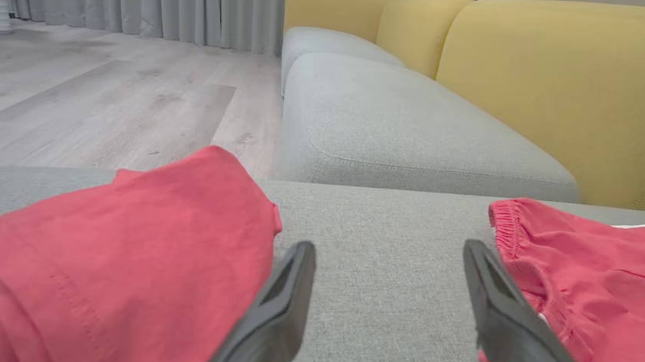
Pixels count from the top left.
| far object pixel [179, 340] vs the yellow backrest @ [608, 85] | yellow backrest @ [608, 85] |
| pixel [11, 225] z distance from camera (mm) | 176 |
| point-to-point distance pixel [474, 202]–the yellow backrest @ [608, 85] (mm) | 556 |
| nearest pick (pixel [270, 128], pixel [383, 293]) | pixel [383, 293] |
| pixel [474, 202]/pixel [348, 136] farther from lens | pixel [348, 136] |
